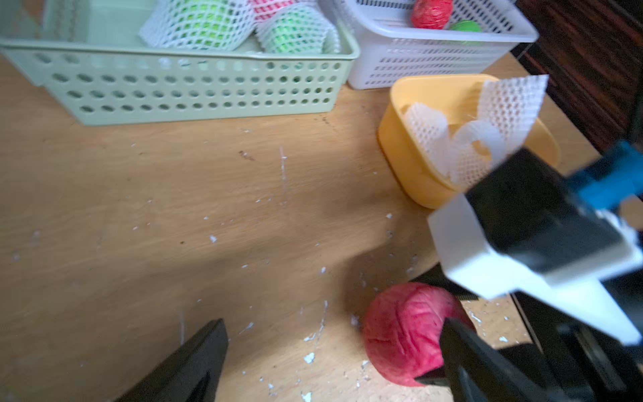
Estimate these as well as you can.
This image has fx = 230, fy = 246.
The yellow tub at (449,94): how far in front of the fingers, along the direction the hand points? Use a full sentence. To be level with the yellow tub at (449,94), the gripper must still advance 31.5 cm.
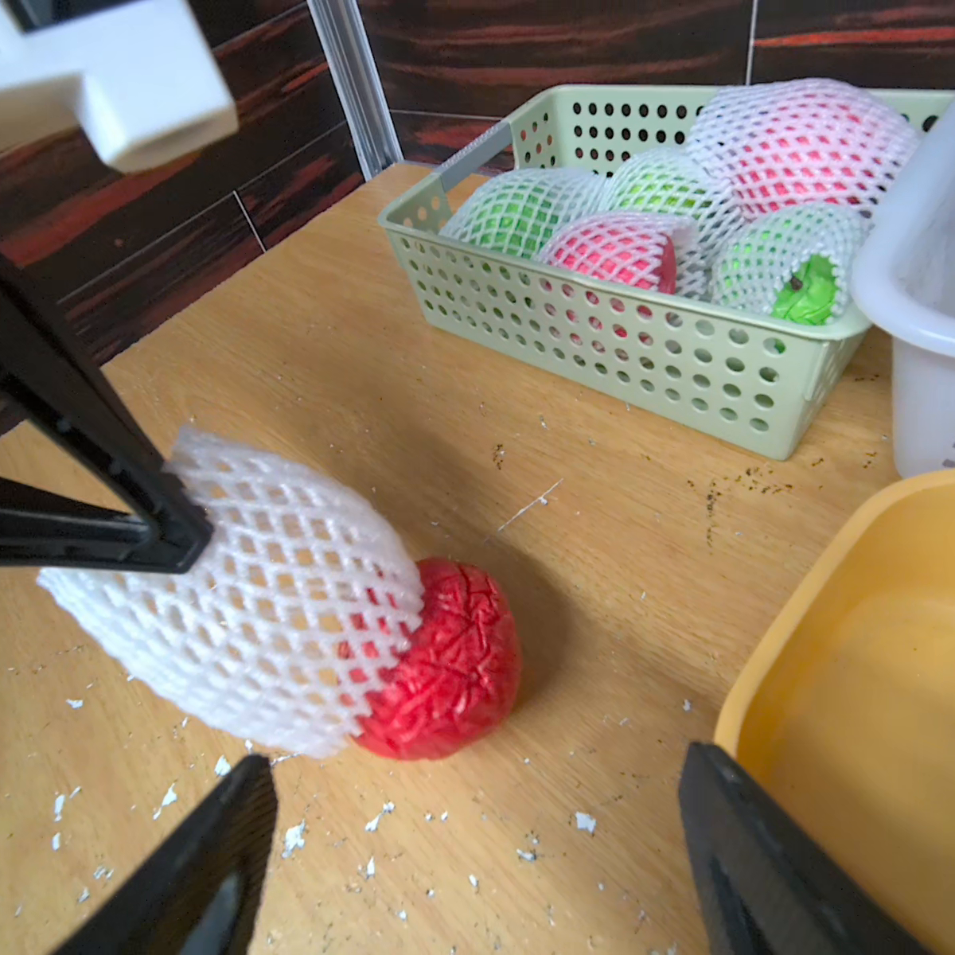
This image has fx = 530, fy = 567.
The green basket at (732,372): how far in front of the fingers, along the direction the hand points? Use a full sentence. To be level with the green basket at (732,372), the gripper must still advance 18.1 cm.
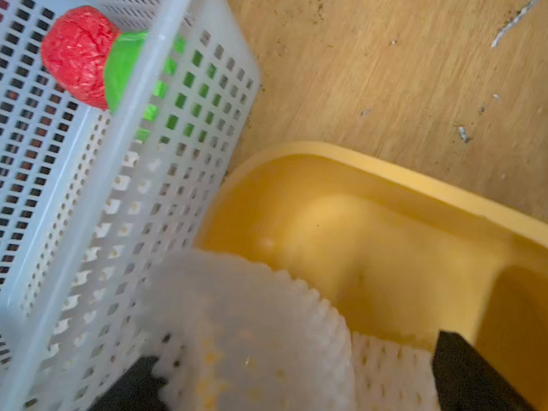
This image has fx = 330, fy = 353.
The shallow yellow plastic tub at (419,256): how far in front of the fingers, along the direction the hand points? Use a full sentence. To be level with the shallow yellow plastic tub at (419,256), the gripper must still advance 5.5 cm.
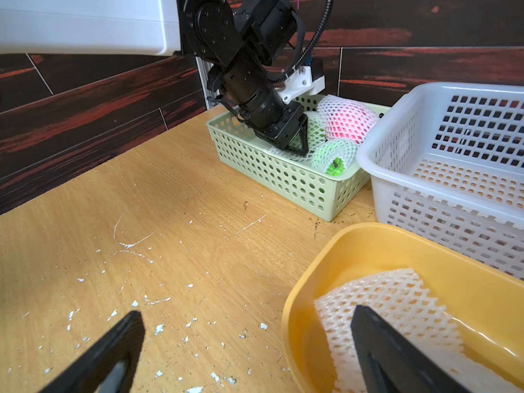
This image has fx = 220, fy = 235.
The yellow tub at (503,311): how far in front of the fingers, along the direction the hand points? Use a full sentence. To be level with the yellow tub at (503,311), the gripper must still advance 6.7 cm.
